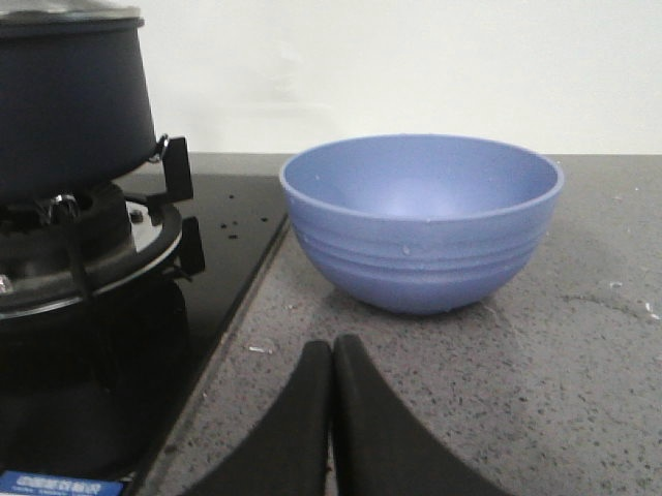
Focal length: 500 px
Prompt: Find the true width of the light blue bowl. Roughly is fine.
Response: about 12 centimeters

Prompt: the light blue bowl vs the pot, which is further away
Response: the pot

